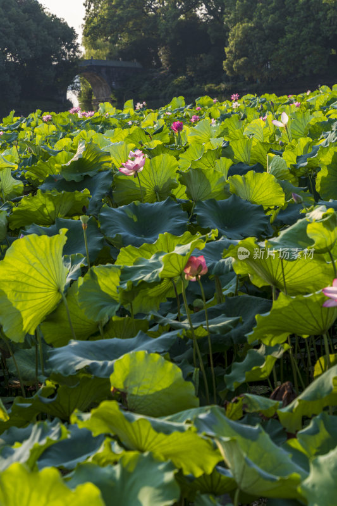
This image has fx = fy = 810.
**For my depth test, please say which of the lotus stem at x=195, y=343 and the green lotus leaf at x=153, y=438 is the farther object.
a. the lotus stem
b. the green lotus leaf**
a

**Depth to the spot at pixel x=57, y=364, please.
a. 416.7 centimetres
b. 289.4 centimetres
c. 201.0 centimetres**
b

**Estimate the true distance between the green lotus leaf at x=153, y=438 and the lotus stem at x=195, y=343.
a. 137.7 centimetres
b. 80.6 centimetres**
b

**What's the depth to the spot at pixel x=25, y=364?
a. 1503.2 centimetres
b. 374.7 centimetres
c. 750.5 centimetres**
b

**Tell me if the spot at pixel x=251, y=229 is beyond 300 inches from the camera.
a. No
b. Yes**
a

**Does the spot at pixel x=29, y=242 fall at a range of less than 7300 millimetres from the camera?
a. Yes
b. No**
a

